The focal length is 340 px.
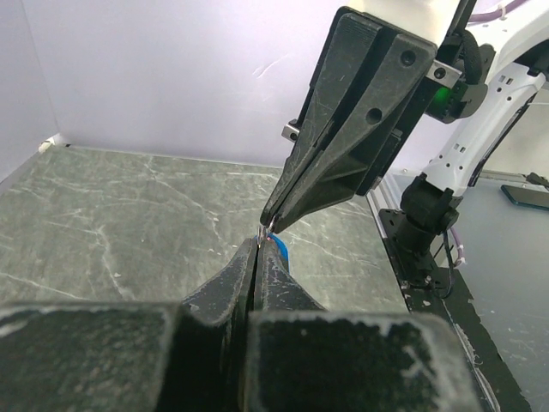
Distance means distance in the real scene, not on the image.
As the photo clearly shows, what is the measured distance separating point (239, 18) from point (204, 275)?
491 mm

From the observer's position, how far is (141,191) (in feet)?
2.155

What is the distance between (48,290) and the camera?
1.527 ft

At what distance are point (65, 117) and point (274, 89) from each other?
0.483 meters

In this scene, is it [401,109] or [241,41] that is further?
[241,41]

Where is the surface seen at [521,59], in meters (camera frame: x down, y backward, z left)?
(-0.195, -0.436, -0.326)

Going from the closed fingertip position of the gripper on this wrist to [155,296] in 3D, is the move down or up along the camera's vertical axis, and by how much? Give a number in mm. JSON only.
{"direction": "down", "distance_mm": 108}

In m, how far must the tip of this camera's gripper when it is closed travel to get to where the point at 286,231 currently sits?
0.477

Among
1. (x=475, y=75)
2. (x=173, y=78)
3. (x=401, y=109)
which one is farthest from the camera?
(x=173, y=78)

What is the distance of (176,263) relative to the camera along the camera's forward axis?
0.532 metres

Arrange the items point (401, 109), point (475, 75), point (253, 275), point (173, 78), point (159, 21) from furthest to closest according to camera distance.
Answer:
point (173, 78), point (159, 21), point (475, 75), point (401, 109), point (253, 275)

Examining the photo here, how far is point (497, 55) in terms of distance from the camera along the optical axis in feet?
1.030

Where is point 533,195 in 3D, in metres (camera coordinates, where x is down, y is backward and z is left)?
(-0.033, -0.839, -0.658)

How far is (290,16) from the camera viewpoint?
64.8cm

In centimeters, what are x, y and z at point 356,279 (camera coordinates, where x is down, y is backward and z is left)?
(11.9, -55.9, -13.8)

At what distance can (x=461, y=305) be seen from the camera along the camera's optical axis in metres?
0.539

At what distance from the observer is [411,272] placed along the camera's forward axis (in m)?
0.576

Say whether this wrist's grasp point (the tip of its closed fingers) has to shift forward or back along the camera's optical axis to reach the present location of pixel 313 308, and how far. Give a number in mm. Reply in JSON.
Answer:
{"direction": "back", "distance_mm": 71}

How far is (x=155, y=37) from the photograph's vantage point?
2.175 feet

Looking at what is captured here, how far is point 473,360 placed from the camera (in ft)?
1.535

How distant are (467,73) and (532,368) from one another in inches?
17.39

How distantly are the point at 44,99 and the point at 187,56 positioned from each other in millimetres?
331

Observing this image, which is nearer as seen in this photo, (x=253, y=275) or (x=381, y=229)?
(x=253, y=275)

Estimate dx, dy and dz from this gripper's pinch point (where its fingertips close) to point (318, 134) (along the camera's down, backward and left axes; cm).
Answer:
(-5.9, -3.3, -2.3)

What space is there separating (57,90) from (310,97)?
0.725 metres

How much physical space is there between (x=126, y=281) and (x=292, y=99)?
506 millimetres

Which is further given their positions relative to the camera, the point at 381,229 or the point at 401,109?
the point at 381,229
